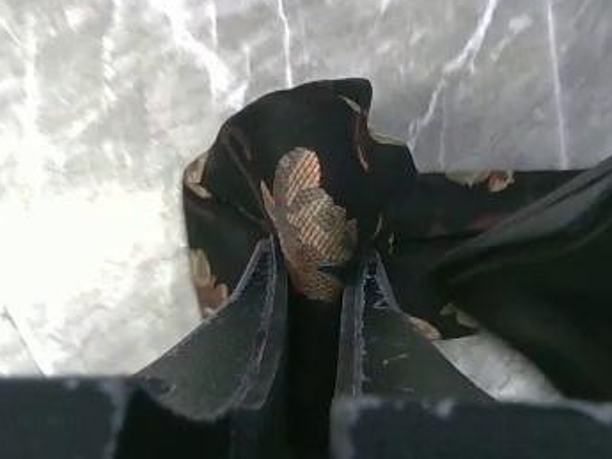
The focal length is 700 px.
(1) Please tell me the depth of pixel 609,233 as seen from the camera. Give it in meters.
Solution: ~0.107m.
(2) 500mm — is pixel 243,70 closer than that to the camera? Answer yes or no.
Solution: Yes.
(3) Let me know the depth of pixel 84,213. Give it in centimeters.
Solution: ~23.6cm.
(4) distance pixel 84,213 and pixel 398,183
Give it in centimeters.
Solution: ~13.1cm.
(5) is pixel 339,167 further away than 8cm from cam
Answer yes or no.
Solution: Yes.
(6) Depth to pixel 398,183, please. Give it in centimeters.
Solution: ~14.3cm.
